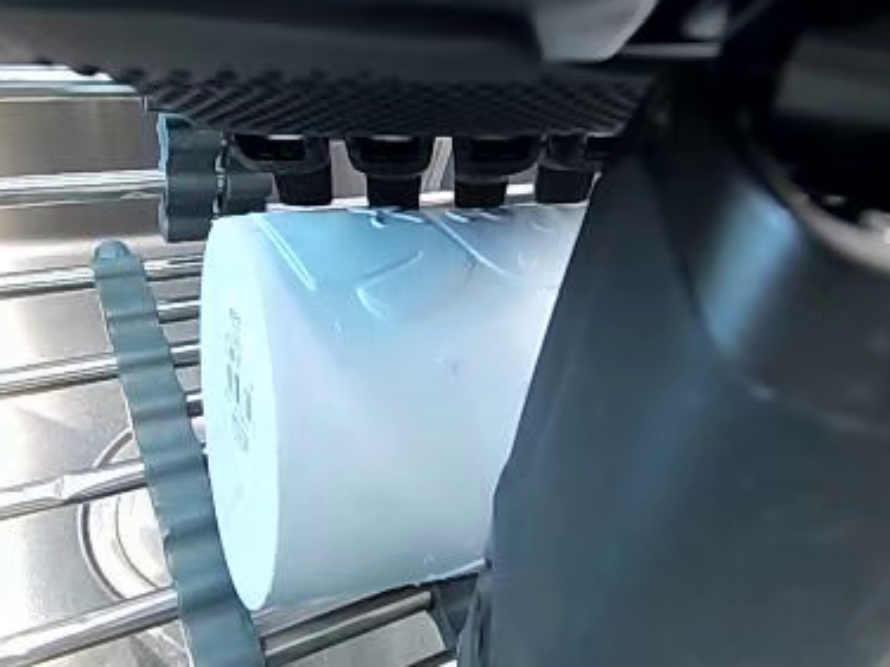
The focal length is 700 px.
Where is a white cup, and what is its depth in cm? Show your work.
Position in the image: (372, 337)
Edge pixels: (389, 212), (398, 586)
Apparent size = sqrt((398 - 389)^2 + (586 - 212)^2) = 374 px
True size ≈ 5.1 cm
Depth = focal length * true size / apparent size = 700 * 5.1 / 374 = 9.5 cm
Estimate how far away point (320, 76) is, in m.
0.06
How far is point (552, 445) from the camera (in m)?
0.06
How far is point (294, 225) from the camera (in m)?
0.10
